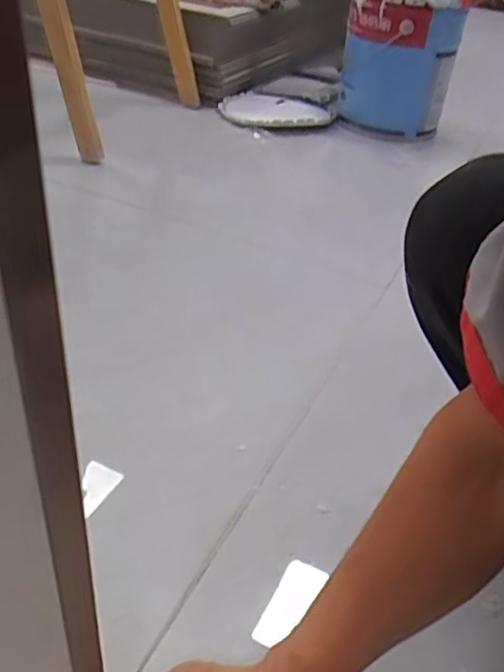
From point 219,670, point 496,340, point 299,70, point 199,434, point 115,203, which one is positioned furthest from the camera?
point 299,70

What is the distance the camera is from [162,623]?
57.1cm

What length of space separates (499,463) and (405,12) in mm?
1458

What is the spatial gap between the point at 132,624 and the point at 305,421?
0.312m

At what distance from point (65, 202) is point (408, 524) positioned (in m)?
1.062

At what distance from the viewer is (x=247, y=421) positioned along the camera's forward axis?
785mm

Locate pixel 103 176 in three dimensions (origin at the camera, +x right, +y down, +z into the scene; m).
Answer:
(-0.323, -0.349, 1.383)

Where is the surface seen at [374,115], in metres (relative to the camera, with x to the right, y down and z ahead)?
(0.337, -0.607, 1.723)

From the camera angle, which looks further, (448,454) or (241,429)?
(241,429)

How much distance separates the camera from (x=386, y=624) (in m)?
0.394

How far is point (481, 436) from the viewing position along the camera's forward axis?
1.213 ft

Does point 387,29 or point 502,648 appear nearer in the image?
point 502,648

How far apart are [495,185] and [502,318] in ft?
0.599

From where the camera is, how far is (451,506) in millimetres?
370

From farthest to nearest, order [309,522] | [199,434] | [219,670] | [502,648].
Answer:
[199,434] → [309,522] → [502,648] → [219,670]

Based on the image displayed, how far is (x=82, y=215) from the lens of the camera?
1.300m

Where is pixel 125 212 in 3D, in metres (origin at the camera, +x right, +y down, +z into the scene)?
(-0.274, -0.267, 1.373)

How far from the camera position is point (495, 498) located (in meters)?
0.360

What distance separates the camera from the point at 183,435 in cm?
74.0

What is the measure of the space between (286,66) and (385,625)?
2.026 m

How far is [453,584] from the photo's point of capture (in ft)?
1.268

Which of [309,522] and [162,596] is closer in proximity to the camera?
[162,596]

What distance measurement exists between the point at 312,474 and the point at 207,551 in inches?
5.84
